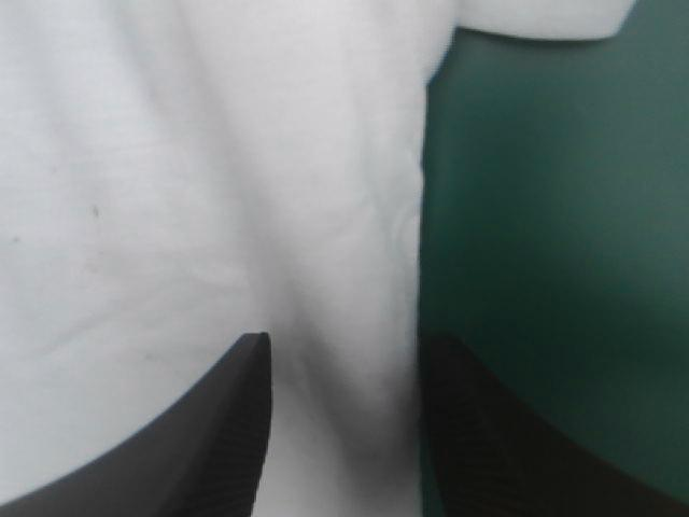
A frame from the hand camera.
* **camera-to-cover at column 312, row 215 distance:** 12 centimetres
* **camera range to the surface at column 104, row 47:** 13 centimetres
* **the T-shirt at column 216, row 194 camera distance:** 13 centimetres
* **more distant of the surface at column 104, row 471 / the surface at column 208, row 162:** the surface at column 208, row 162
